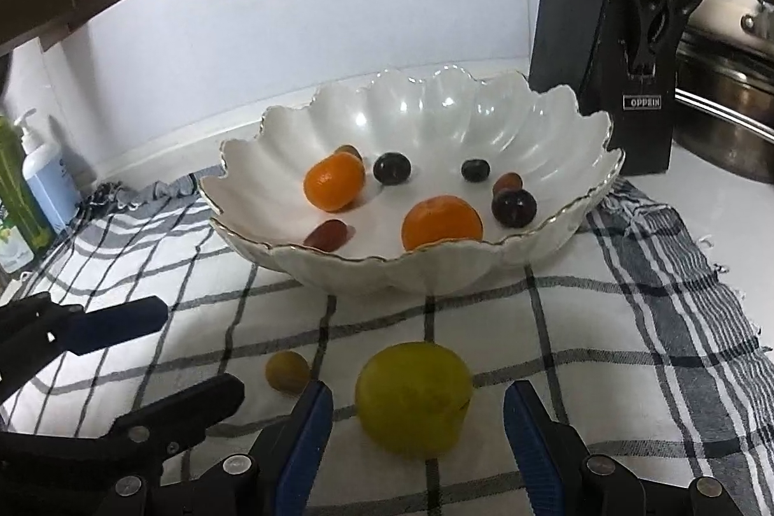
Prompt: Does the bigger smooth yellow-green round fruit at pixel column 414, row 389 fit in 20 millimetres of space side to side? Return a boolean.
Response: false

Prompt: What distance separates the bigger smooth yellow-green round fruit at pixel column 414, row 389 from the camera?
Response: Roughly 13.8 centimetres.

